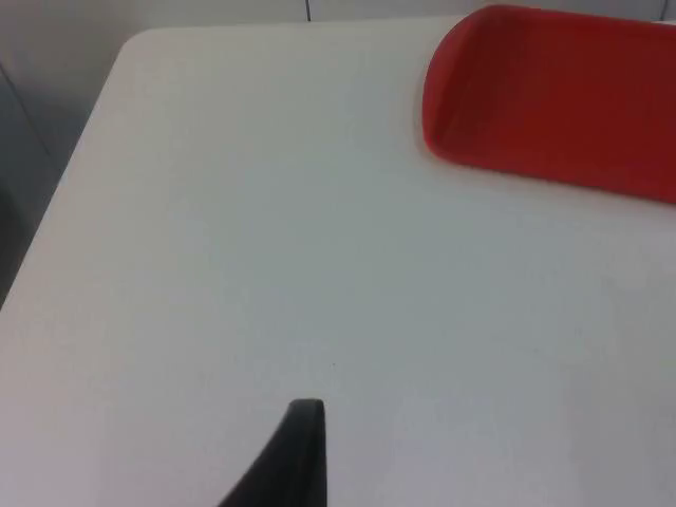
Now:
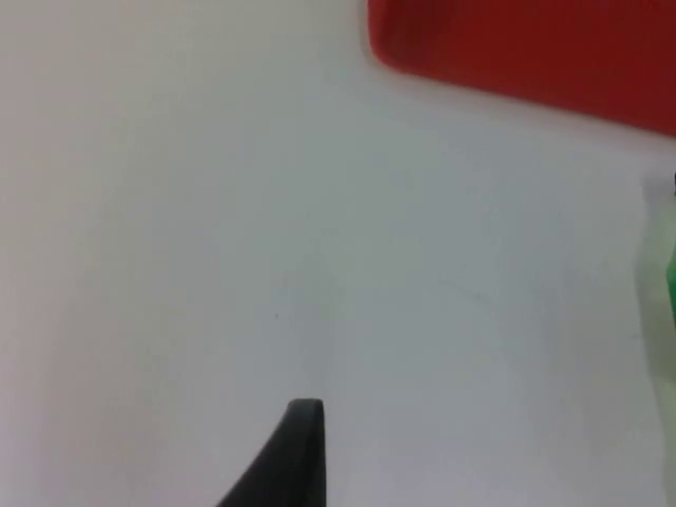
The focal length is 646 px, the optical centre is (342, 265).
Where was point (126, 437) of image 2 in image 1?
[184, 474]
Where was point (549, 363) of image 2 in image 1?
[611, 415]
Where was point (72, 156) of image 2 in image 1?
[156, 231]
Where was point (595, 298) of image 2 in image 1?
[652, 355]
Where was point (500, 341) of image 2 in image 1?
[558, 393]
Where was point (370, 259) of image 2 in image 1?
[425, 317]
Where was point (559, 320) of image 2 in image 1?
[617, 375]
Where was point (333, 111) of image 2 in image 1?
[390, 195]
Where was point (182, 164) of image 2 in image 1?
[252, 237]
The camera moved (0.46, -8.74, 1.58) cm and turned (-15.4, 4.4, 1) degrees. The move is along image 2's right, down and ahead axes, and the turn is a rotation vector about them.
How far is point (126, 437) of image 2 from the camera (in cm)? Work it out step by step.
In image 1: (184, 474)
Lens distortion: small
With the camera's turn undone = (184, 474) rotated by (15.4, -4.4, -1) degrees = (141, 299)
Parallax in y = 299 - 437 = -138 px
Pixels from centre = 299 - 265 = 34 px
Depth = (focal length × move down - pixels from centre × move ahead) / parallax = (646 × (-8.74) - 34 × 1.58) / (-138) = (-5646.04 - 53.72) / (-138) = -5699.76 / (-138) = 41.3 cm
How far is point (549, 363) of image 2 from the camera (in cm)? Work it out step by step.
In image 1: (611, 415)
Lens distortion: small
With the camera's turn undone = (611, 415) rotated by (15.4, -4.4, -1) degrees = (550, 233)
Parallax in y = 233 - 363 = -130 px
Pixels from centre = 233 - 265 = -32 px
Depth = (focal length × move down - pixels from centre × move ahead) / parallax = (646 × (-8.74) - (-32) × 1.58) / (-130) = (-5646.04 - (-50.56)) / (-130) = -5595.48 / (-130) = 43.0 cm
